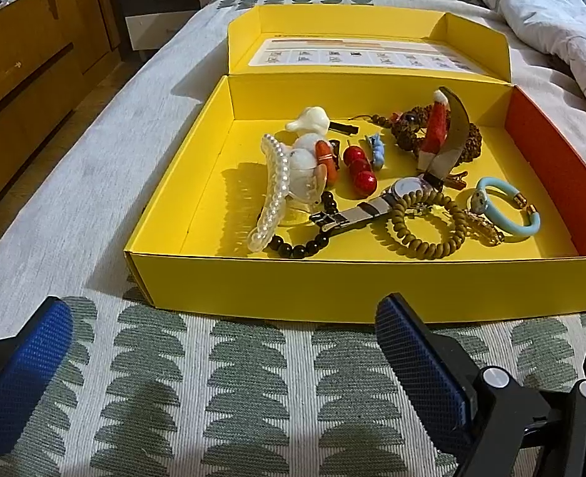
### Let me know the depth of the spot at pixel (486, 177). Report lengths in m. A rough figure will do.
approximately 0.29 m

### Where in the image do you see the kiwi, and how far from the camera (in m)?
not found

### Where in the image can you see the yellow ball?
not found

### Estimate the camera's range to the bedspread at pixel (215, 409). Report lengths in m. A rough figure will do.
approximately 0.21 m

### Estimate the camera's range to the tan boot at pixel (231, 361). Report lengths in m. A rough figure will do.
can't see any tan boot

